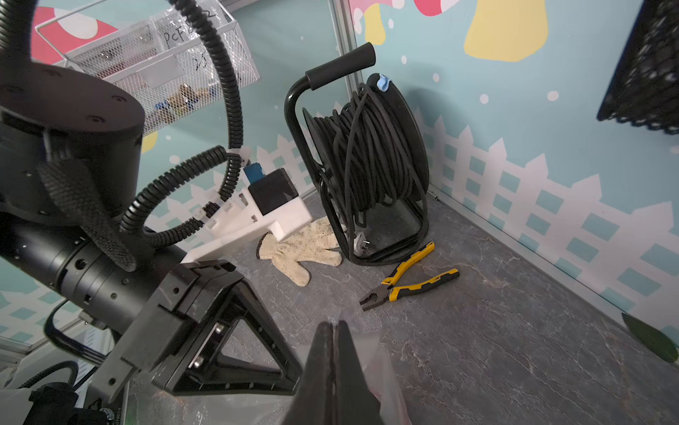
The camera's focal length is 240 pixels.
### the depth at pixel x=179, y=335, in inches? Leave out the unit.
5.0

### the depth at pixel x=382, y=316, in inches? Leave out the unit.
16.0

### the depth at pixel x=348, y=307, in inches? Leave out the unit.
17.0

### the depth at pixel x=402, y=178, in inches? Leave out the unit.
15.0

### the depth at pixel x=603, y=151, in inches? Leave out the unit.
10.9

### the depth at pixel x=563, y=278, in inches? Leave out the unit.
14.9

